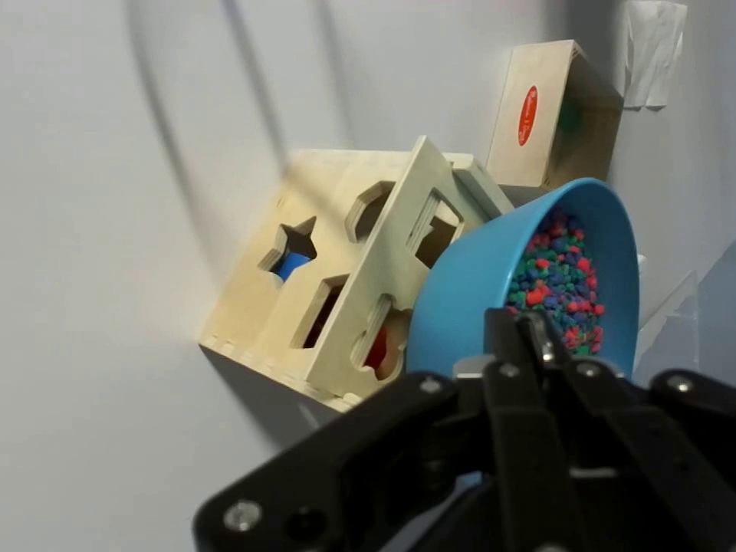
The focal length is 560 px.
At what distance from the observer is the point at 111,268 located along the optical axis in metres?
0.30

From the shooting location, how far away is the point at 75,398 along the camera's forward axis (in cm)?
30.1

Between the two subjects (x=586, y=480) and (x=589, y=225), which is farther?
(x=589, y=225)

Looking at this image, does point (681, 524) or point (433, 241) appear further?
point (433, 241)

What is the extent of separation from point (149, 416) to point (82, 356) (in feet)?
0.17

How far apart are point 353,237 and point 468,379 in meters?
0.18

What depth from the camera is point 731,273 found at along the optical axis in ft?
3.62

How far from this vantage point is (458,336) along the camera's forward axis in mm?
221

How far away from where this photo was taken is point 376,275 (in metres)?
0.26

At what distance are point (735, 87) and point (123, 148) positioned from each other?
3.729ft

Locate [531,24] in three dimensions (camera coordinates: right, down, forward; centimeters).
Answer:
(15.7, -24.1, 52.7)

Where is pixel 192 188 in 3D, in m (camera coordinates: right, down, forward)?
(-0.097, -0.049, 0.325)

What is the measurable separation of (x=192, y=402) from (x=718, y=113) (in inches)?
40.92

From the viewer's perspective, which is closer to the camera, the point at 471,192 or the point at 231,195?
the point at 471,192

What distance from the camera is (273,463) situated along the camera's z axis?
9.8 cm

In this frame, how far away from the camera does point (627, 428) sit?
94 millimetres

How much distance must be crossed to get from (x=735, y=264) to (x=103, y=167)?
123.2 centimetres

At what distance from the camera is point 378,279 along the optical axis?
0.849 ft

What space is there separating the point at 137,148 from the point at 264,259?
0.290 ft

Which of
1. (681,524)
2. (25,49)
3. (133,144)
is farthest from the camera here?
(133,144)

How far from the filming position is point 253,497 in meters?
0.09

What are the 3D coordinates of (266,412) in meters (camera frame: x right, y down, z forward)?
(-0.067, 0.091, 0.383)

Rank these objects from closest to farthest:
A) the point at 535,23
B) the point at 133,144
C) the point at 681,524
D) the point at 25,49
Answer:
the point at 681,524, the point at 25,49, the point at 133,144, the point at 535,23
